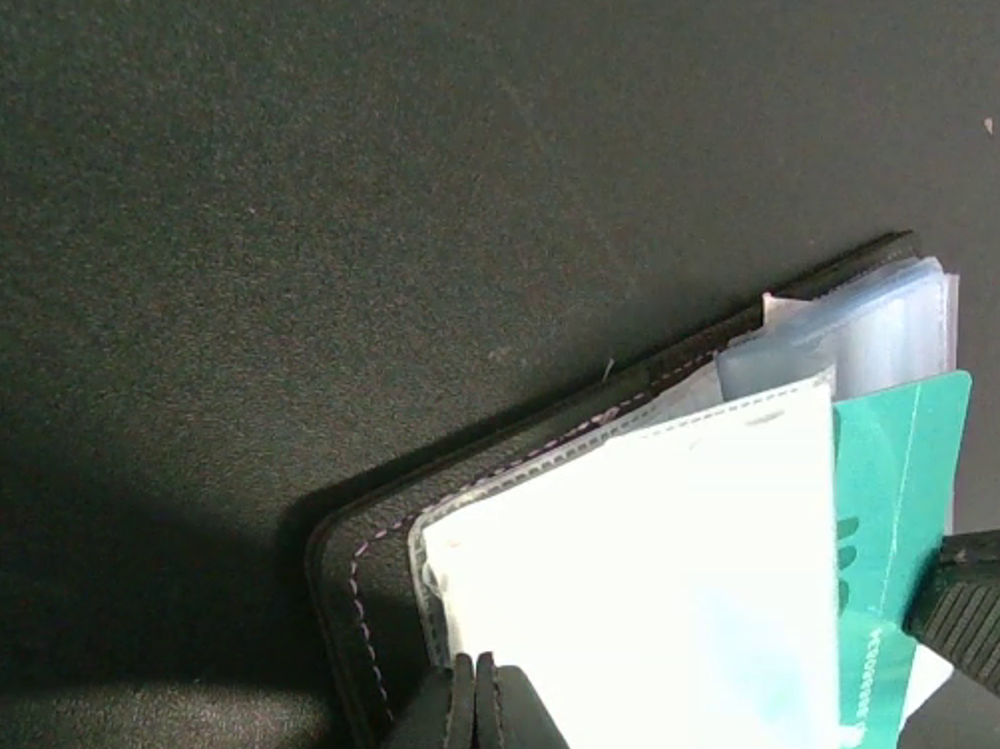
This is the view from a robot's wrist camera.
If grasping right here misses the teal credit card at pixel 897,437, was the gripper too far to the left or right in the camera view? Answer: Left.
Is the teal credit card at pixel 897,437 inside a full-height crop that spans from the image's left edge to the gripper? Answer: No.
